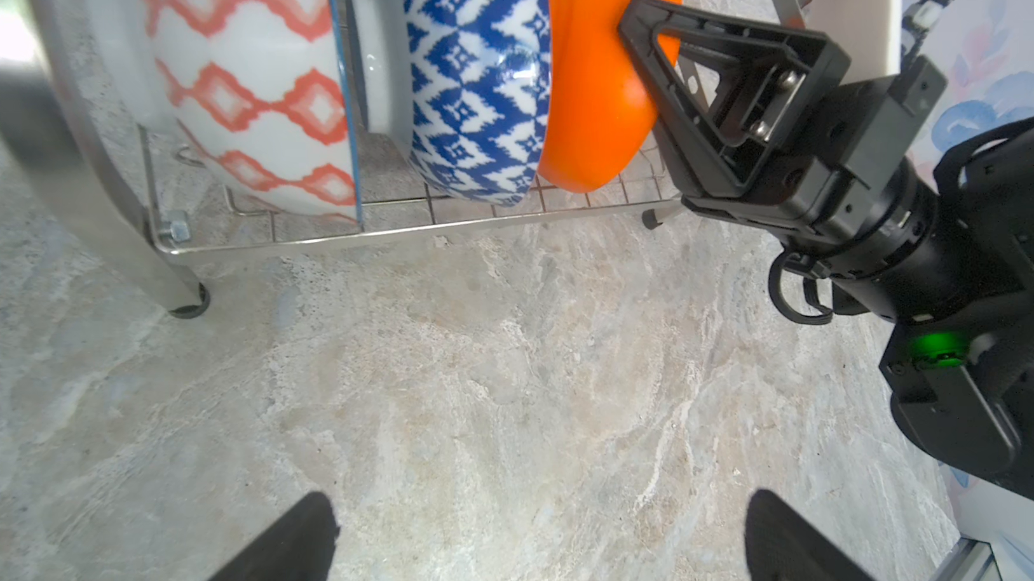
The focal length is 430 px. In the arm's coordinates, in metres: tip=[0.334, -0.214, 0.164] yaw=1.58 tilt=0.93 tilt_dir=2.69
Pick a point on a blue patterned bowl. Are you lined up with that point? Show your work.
Blue patterned bowl: at (474, 51)
Spot straight below the gripper: (393, 460)
Offset right in the picture ≈ -0.017 m, ignoring height (the point only appears right of the landing spot because of the viewpoint)
Offset up in the picture ≈ 0.121 m
Picture right, in the arm's axes = (cos(yaw), sin(yaw)) = (cos(1.58), sin(1.58)) = (-0.009, 1.000)
Picture up, in the arm's axes = (-sin(yaw), cos(yaw)) = (-1.000, -0.009)
Move = offset right × picture right + offset up × picture up = -0.017 × (-0.009, 1.000) + 0.121 × (-1.000, -0.009) = (-0.121, -0.018) m
Goal = tip + move = (0.334, -0.214) + (-0.121, -0.018) = (0.213, -0.232) m
Distance to move = √((-0.121)² + (-0.018)²) = 0.122 m
Lined up (within 0.02 m)? 0.122 ≥ 0.02, so no
